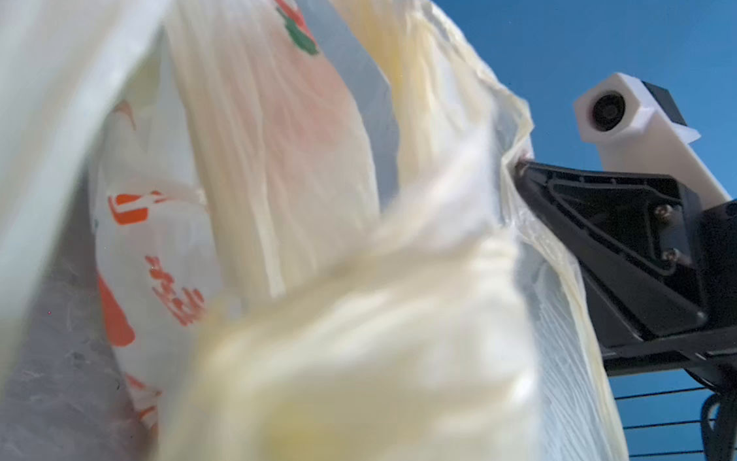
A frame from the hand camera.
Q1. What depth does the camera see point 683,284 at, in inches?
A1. 7.6 inches.

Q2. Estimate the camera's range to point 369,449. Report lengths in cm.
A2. 9.0 centimetres.

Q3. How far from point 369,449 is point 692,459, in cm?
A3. 74.9 centimetres.

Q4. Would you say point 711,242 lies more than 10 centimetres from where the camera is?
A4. Yep.

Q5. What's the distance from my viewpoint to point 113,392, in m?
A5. 0.249 metres.

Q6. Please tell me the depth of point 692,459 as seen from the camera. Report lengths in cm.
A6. 67.0 centimetres.

